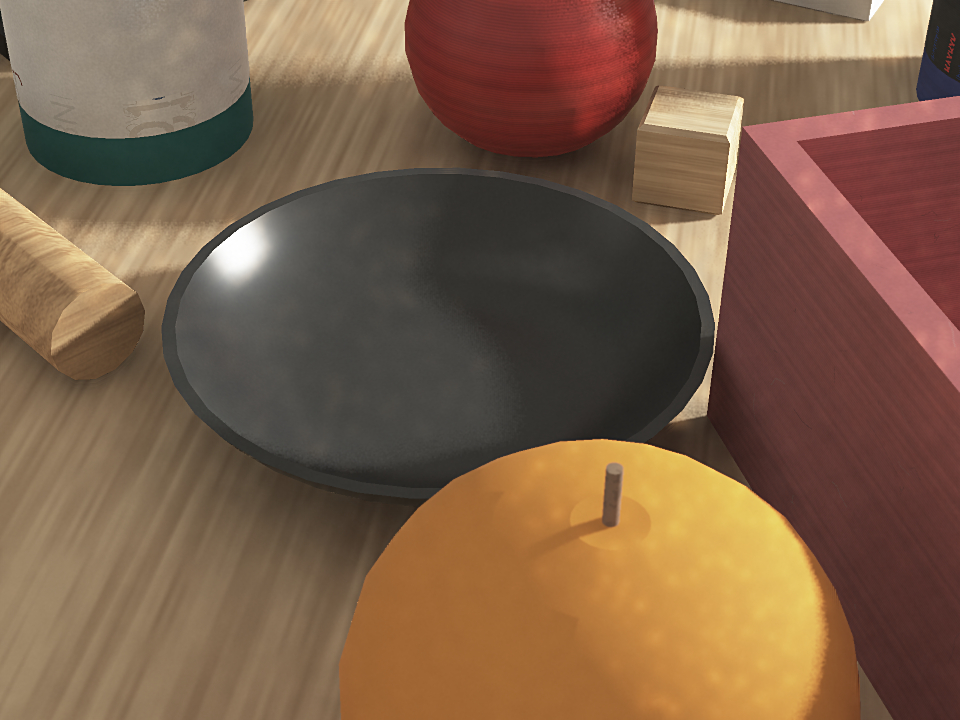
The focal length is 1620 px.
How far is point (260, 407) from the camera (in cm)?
35.7
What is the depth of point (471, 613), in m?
0.227
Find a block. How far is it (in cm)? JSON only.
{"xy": [687, 149], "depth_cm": 42.3}
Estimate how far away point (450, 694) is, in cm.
22.3
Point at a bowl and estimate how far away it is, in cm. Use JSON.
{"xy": [433, 328], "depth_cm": 38.7}
